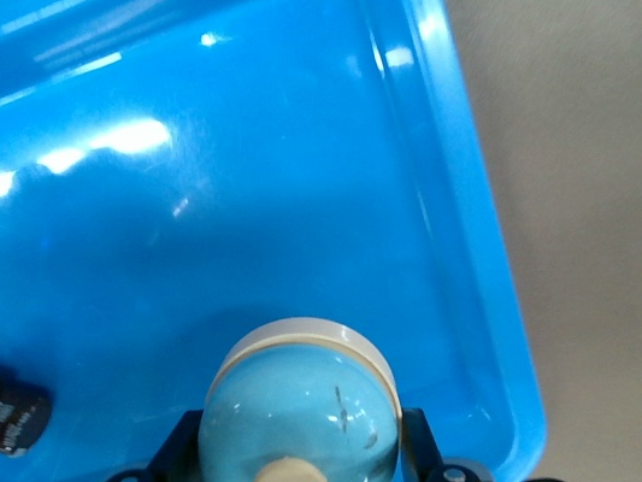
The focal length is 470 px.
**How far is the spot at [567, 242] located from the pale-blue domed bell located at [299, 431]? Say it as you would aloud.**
sixteen centimetres

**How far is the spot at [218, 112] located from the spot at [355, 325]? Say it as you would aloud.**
twelve centimetres

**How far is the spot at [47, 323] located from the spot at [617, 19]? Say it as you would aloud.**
twenty-nine centimetres

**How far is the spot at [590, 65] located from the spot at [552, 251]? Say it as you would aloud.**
eight centimetres

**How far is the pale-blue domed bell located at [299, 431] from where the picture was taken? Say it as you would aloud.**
eleven centimetres

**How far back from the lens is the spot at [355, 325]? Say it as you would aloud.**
twenty-two centimetres

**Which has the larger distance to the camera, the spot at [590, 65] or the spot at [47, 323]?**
the spot at [47, 323]

